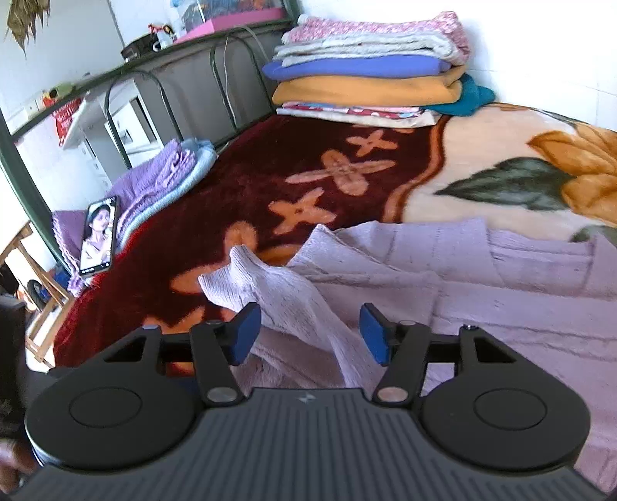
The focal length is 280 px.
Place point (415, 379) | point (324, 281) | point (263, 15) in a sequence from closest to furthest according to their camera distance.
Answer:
point (415, 379)
point (324, 281)
point (263, 15)

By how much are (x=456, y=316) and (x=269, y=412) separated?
20.6 cm

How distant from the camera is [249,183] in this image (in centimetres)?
47.4

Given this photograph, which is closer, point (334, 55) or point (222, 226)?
point (222, 226)

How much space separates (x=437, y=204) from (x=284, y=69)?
532 millimetres

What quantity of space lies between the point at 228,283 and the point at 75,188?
1.673 m

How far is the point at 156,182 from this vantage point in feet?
1.588

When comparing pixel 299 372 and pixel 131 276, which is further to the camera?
pixel 131 276

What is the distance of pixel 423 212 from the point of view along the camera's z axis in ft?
1.090

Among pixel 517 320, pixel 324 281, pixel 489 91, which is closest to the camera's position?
pixel 517 320

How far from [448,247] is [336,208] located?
0.541 ft

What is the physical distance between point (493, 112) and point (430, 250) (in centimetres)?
44.4

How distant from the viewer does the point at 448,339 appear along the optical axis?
0.278 ft

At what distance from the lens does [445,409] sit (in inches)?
1.90

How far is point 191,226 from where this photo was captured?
40.2 centimetres

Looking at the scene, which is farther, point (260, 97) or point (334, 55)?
point (260, 97)

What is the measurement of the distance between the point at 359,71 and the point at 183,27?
0.583m

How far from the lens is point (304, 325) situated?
22.3 centimetres

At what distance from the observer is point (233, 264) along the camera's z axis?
0.327m

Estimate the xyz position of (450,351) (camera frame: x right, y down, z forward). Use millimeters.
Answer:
(47, 36, 82)

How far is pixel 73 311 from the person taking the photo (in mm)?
358

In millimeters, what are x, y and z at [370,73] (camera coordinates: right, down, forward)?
(132, -359, 530)

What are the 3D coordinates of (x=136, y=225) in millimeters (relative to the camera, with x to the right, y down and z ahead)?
(-290, -28, 424)
